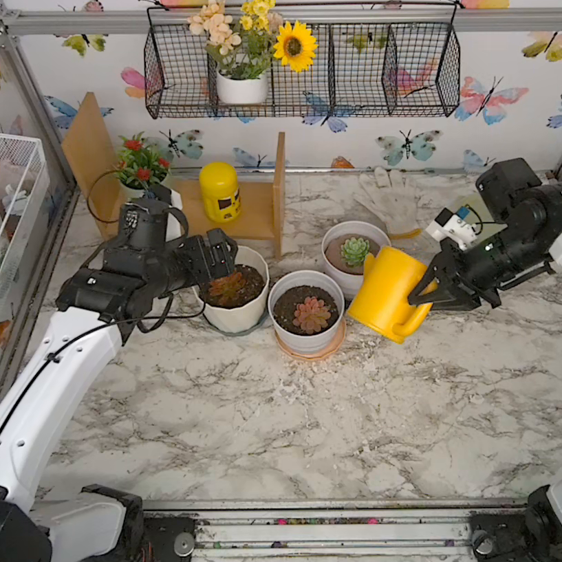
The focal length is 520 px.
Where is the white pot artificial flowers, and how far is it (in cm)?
(244, 45), 87.7 cm
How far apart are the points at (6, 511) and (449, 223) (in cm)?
59.1
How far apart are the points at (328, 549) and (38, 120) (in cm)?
97.5
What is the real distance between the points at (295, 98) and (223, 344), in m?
0.544
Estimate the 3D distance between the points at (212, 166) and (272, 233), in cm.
17.4
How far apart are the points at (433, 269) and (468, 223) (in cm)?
8.4
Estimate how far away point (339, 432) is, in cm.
86.3
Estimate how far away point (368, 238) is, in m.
0.984
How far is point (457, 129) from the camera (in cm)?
117.5
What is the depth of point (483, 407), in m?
0.889
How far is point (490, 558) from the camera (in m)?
0.736
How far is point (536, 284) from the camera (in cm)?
104.7
